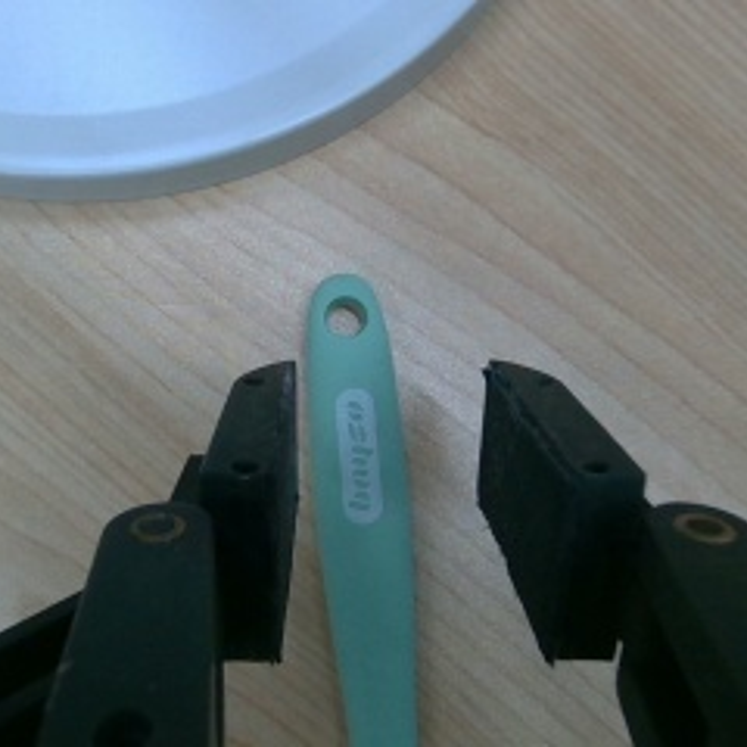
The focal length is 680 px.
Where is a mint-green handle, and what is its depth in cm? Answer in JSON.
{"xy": [356, 443], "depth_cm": 12.6}
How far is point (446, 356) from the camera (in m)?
0.136
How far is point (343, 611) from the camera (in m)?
0.124
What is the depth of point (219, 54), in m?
0.130
